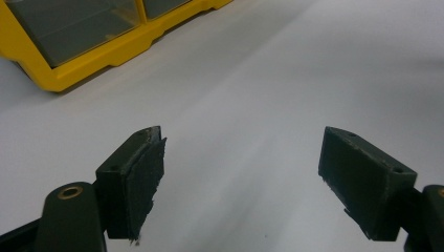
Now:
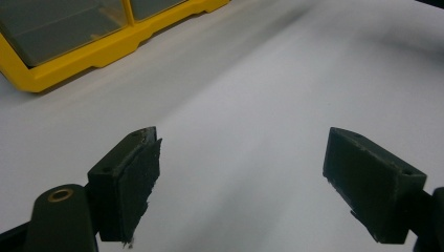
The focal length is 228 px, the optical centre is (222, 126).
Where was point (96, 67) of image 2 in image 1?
[113, 66]
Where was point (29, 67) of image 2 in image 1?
[52, 67]
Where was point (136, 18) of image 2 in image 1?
[149, 16]
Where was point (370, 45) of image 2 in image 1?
[378, 34]
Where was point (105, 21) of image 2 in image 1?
[119, 21]
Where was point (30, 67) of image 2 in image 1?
[53, 67]
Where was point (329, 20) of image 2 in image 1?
[336, 11]
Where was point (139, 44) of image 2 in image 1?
[152, 42]
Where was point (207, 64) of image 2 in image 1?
[219, 59]
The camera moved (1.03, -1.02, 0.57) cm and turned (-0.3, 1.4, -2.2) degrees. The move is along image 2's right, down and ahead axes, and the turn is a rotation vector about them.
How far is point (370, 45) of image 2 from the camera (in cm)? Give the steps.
In image 1: (378, 34)
Lens distortion: small
With the camera's turn undone = (378, 34) rotated by (0.3, -1.4, 2.2) degrees = (374, 40)
Parallax in y = 40 − 45 = -5 px, too small to triangulate
Depth by eye ≈ 34.6 cm
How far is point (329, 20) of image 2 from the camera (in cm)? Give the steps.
In image 1: (336, 11)
Lens distortion: small
With the camera's turn undone = (336, 11) rotated by (0.3, -1.4, 2.2) degrees = (334, 15)
Parallax in x = 334 − 329 = 5 px, too small to triangulate
Depth by eye ≈ 38.3 cm
